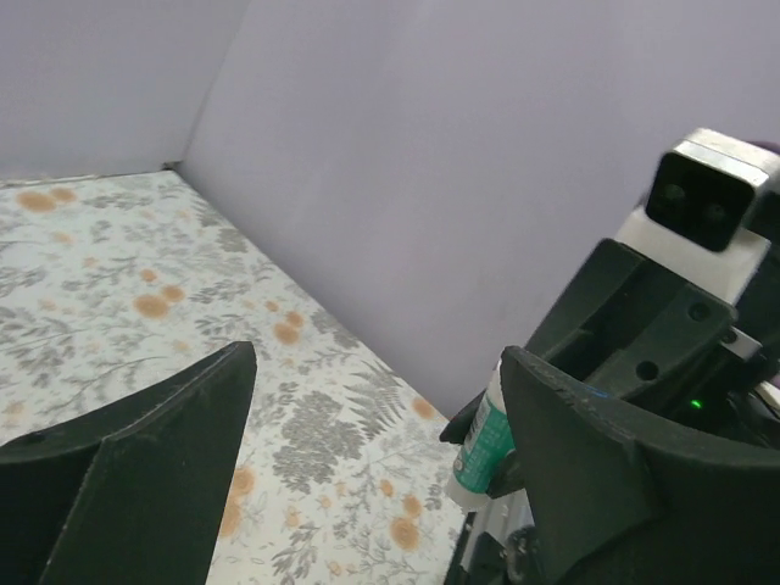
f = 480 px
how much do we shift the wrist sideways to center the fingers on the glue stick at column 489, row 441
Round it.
Right: 4 centimeters
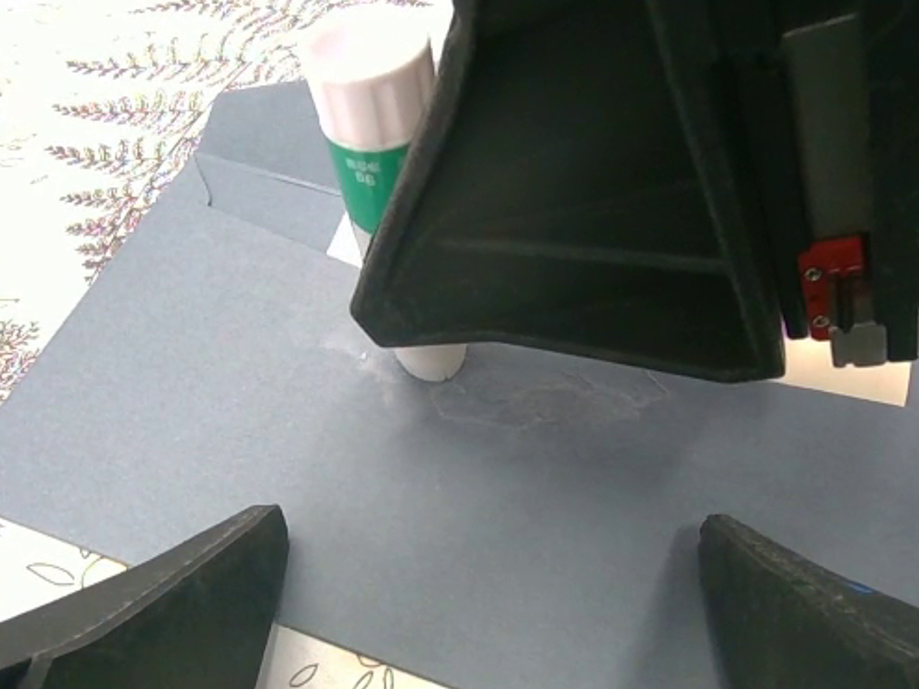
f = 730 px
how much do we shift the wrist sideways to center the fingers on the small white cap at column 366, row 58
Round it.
Left: 2 centimeters
